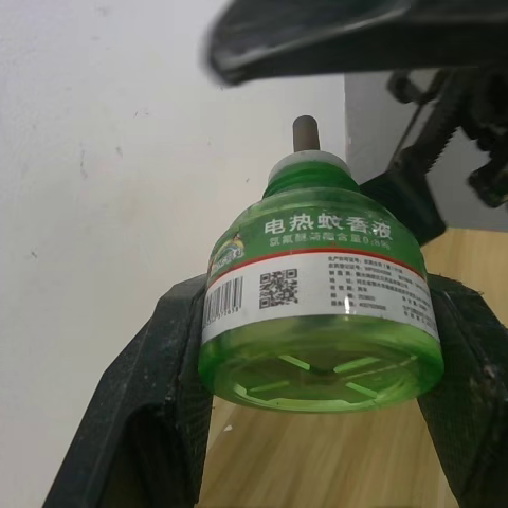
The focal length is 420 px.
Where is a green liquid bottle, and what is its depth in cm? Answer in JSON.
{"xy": [319, 287], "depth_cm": 6.1}
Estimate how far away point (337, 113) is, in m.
0.610
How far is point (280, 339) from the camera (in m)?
0.060
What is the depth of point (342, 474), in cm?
23.0
